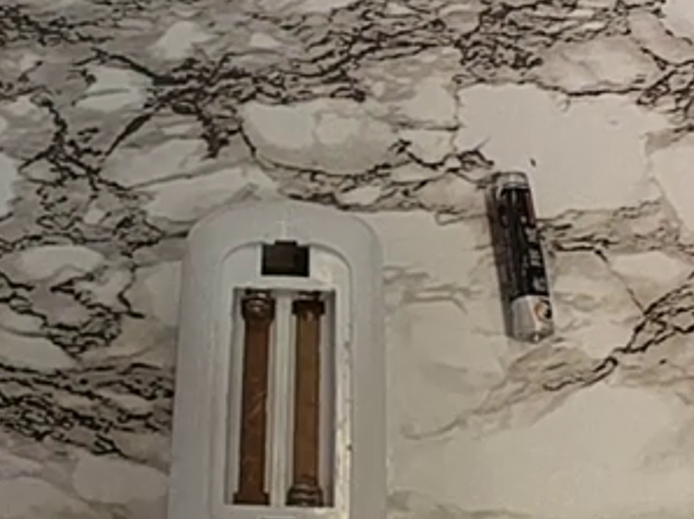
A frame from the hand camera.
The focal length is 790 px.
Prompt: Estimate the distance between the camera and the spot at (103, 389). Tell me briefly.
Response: Looks like 17.3 centimeters.

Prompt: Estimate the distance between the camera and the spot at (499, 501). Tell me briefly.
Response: Looks like 17.3 centimeters.

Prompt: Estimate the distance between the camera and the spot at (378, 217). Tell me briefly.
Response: Looks like 19.6 centimeters.

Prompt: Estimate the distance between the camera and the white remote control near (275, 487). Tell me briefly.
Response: Looks like 15.1 centimeters.

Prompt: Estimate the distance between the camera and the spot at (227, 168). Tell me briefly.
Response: Looks like 19.7 centimeters.

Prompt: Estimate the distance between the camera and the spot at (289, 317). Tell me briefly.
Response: Looks like 16.4 centimeters.

